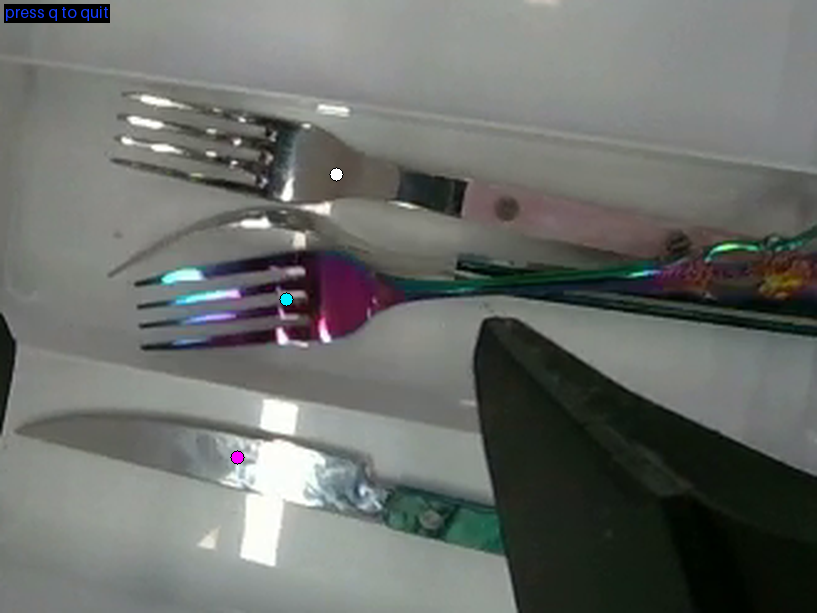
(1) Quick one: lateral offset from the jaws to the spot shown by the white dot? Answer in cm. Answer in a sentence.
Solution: The left-right offset of the spot shown by the white dot with respect to the end effector is 2 centimetres to the right.
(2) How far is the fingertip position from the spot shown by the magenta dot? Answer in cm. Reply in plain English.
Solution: Straight-line range from the fingertips to the spot shown by the magenta dot: 16 centimetres.
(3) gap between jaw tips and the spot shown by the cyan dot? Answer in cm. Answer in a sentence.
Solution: From the end effector fingertips to the spot shown by the cyan dot it is 13 centimetres.
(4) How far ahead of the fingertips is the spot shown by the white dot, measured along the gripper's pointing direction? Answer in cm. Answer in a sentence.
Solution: The spot shown by the white dot lies ahead of the gripper tips, along the gripper axis, by 11 centimetres.
